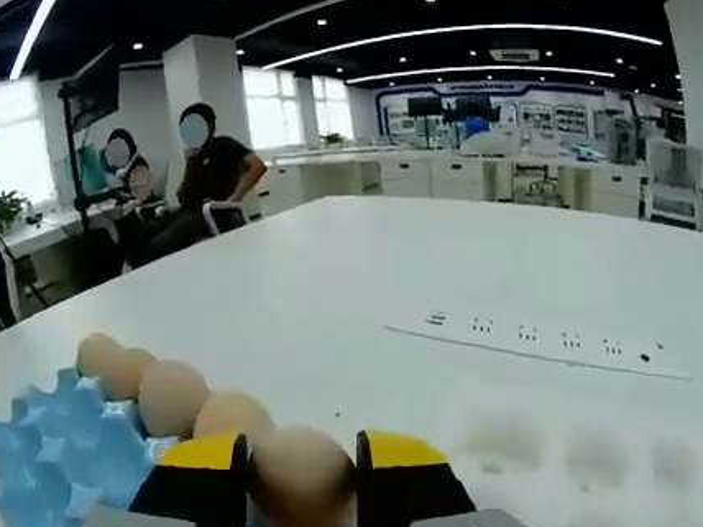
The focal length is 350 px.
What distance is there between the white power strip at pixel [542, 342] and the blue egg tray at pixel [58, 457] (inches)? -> Approximately 13.5 inches.
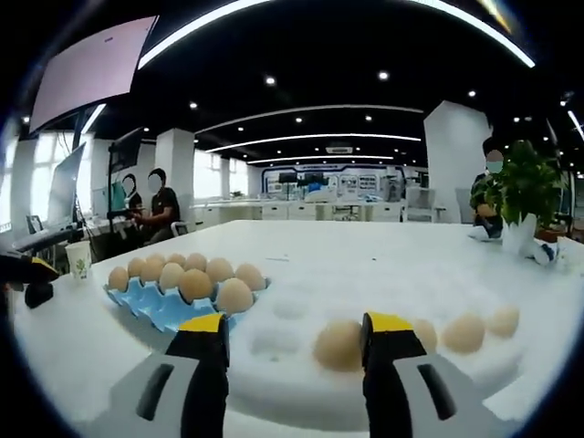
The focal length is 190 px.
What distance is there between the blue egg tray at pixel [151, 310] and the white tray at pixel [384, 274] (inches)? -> Approximately 11.6 inches.
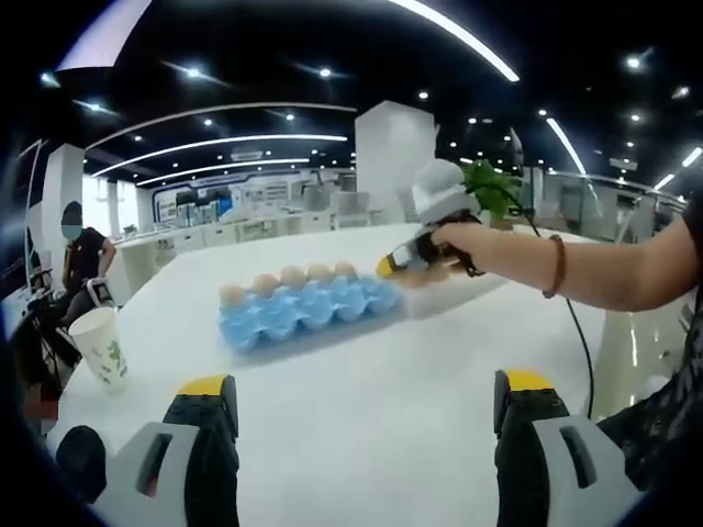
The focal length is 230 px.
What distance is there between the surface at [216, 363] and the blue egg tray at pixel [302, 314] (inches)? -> Approximately 4.7 inches.
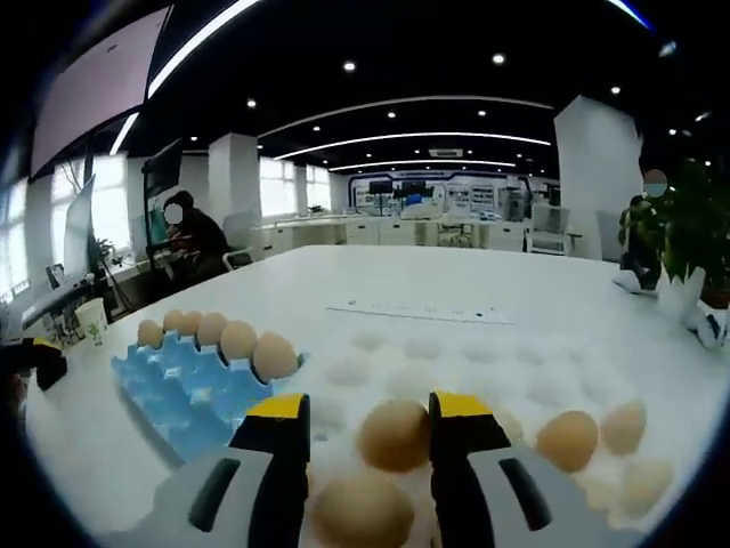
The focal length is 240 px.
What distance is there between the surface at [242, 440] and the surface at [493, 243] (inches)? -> Approximately 103.1 inches.
